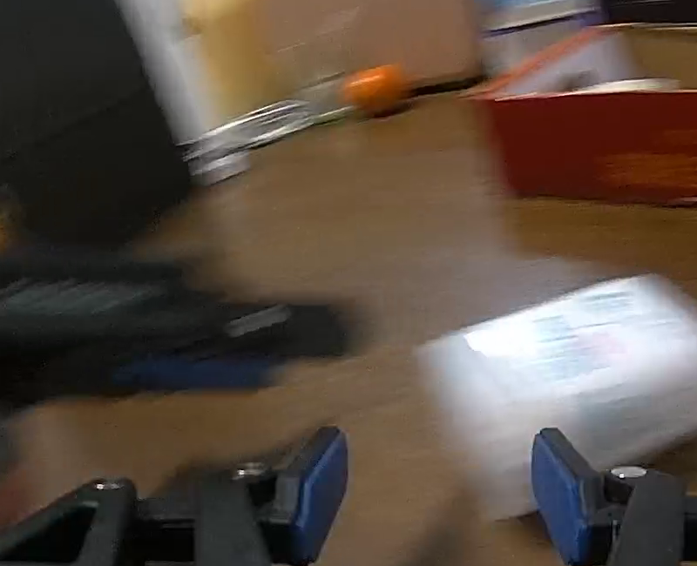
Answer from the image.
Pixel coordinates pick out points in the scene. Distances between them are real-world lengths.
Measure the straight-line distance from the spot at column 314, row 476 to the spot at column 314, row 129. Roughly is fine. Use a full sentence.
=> The estimated distance from the spot at column 314, row 129 to the spot at column 314, row 476 is 70 cm.
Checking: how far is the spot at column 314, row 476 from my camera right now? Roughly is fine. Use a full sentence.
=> The depth of the spot at column 314, row 476 is 11 cm.
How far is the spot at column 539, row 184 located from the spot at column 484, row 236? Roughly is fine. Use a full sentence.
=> The spot at column 539, row 184 and the spot at column 484, row 236 sit about 5 cm from each other.
